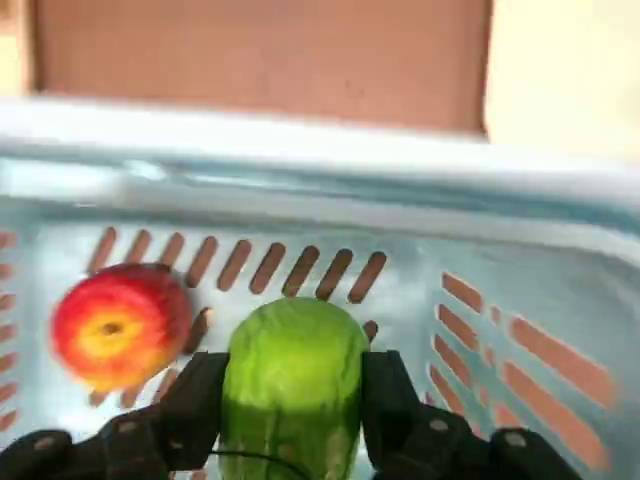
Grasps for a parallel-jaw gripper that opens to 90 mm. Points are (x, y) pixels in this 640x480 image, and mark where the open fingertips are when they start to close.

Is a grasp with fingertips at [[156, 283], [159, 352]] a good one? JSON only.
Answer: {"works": false, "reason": "too_narrow"}

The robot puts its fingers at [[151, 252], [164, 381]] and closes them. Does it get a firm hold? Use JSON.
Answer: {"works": true}

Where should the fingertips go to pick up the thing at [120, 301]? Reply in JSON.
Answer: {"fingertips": [[89, 257], [178, 378]]}

